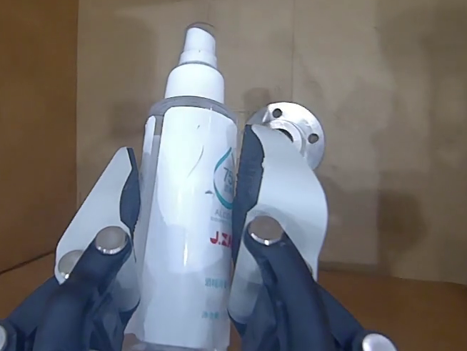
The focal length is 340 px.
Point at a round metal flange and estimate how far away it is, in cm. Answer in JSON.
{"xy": [288, 118], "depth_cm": 23.2}
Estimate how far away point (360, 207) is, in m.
0.227
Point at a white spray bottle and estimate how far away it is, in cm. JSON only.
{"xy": [178, 327], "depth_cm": 10.0}
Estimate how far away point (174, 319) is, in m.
0.101
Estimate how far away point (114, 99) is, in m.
0.286
